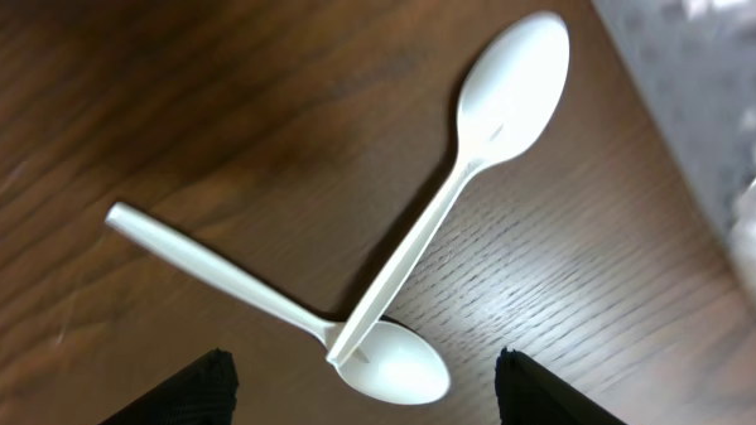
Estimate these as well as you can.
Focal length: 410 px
[request] How far must the end effector travel sideways and vertically to aim directly at the spoon at pixel [516, 76]?
1: left 61 millimetres, down 55 millimetres
2: right 61 millimetres, up 55 millimetres
3: left 61 millimetres, up 55 millimetres
4: right 61 millimetres, down 55 millimetres
[reply] 2
